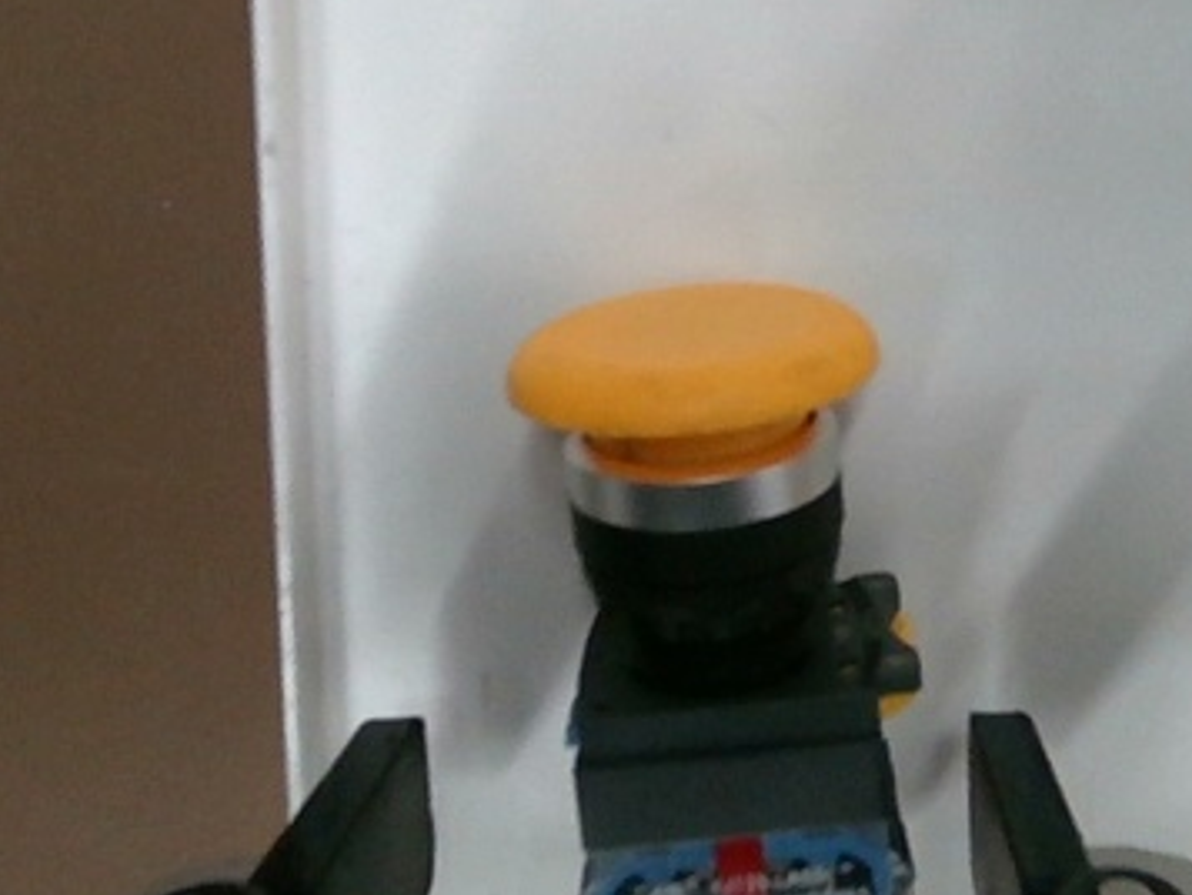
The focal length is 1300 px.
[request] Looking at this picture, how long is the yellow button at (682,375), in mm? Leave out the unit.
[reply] 51
